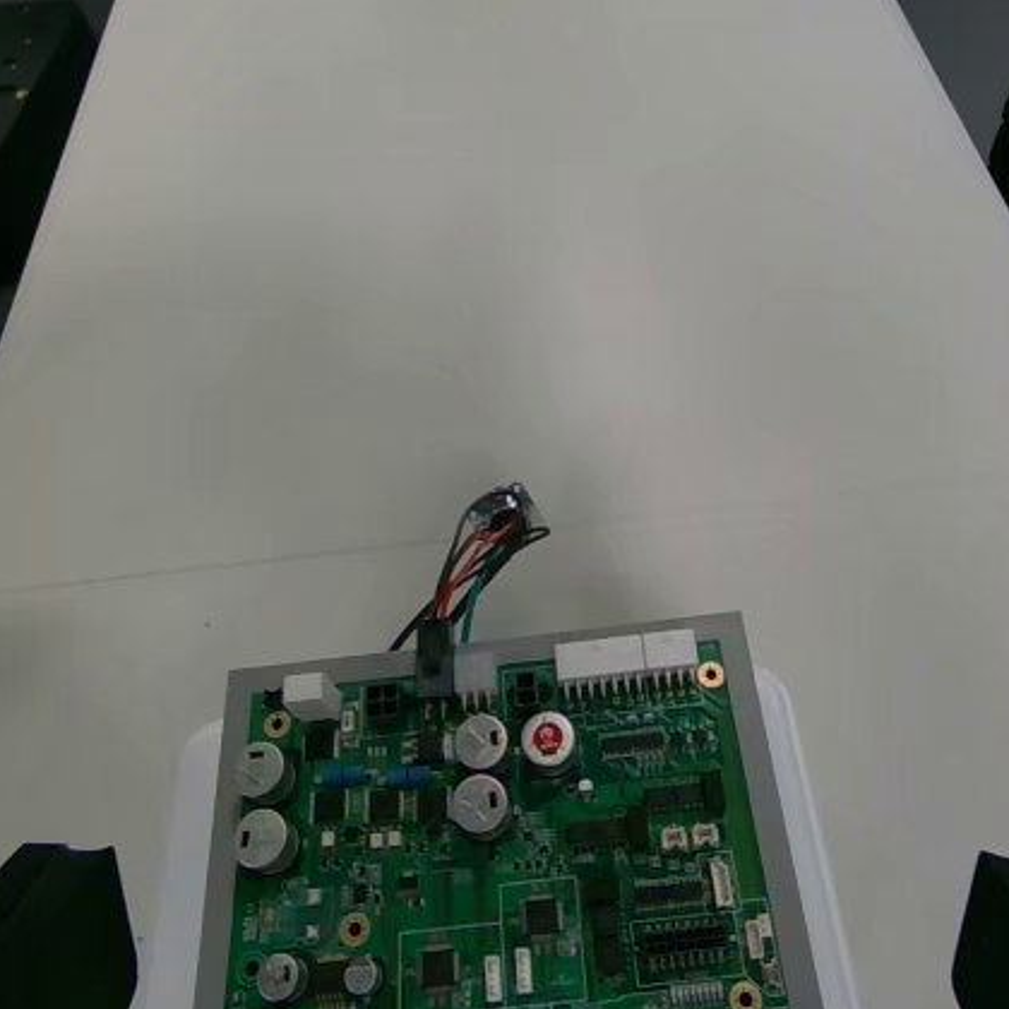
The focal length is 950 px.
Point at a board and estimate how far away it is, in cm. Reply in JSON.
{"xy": [628, 928], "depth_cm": 29.5}
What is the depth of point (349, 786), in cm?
32.7
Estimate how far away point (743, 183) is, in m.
0.71
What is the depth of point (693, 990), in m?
0.28
